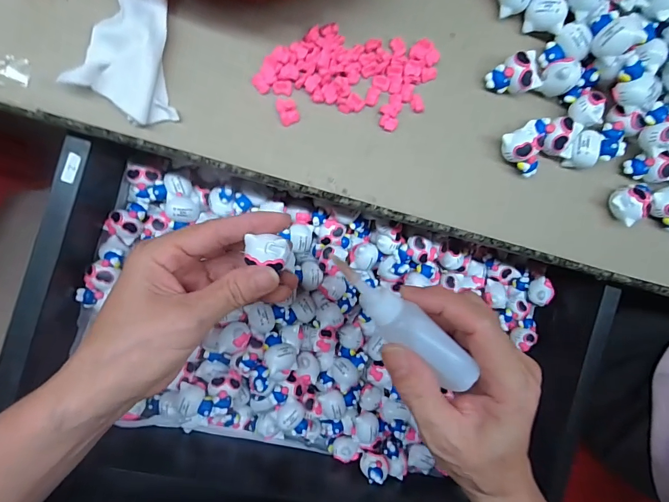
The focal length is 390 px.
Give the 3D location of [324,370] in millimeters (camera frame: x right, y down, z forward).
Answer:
(-9, 105, 341)

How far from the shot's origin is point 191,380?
0.328 meters

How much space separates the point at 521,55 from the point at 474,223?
0.115 metres

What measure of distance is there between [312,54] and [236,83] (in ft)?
0.170

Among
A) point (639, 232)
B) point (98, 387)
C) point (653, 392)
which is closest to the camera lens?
point (98, 387)

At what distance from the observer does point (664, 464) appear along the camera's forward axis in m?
0.423

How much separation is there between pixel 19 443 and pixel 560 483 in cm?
39.5

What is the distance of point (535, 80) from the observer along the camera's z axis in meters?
0.265

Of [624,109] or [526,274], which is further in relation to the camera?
[526,274]

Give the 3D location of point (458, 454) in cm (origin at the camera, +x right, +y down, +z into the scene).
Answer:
(6.2, 10.1, 19.3)

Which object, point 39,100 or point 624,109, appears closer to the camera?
point 39,100

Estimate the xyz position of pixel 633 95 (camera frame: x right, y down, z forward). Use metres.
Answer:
(0.200, -0.104, 0.259)

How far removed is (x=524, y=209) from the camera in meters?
0.291

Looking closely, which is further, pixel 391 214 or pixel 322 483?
pixel 322 483

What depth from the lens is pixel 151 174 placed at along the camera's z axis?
31.7cm

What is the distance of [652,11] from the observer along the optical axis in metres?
0.259

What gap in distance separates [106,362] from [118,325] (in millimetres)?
18

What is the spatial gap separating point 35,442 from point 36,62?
0.688 ft

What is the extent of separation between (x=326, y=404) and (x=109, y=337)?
0.645ft

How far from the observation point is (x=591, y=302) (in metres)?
0.353

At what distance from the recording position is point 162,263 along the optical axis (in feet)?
0.681

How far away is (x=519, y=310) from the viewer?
0.374m

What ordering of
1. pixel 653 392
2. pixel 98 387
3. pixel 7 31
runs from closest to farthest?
pixel 98 387 → pixel 7 31 → pixel 653 392
